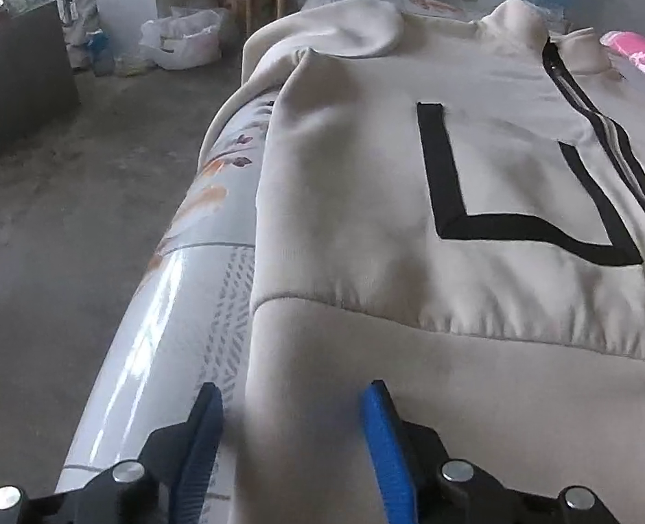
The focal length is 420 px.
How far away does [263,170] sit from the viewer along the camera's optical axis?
0.172m

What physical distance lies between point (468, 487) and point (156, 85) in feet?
5.212

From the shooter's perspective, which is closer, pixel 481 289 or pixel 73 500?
pixel 73 500

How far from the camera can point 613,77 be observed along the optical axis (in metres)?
0.408

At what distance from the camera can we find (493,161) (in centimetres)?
20.8

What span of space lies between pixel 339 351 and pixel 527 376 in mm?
66

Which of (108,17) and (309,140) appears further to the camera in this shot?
(108,17)

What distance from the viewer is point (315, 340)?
0.389 ft

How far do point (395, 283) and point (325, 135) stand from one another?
91 millimetres

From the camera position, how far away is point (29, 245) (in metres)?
0.819

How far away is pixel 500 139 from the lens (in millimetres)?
230

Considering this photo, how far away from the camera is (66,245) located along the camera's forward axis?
0.827 meters

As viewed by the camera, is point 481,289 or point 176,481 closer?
point 176,481

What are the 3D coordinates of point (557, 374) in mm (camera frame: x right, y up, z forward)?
(83, -37, 127)

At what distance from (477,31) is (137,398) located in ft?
1.589

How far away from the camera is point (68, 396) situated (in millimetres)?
611

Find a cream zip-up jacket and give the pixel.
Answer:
(497, 300)

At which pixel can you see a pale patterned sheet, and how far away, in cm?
(180, 375), 12.3 cm

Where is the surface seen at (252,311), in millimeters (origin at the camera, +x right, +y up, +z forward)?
(-21, -15, 127)
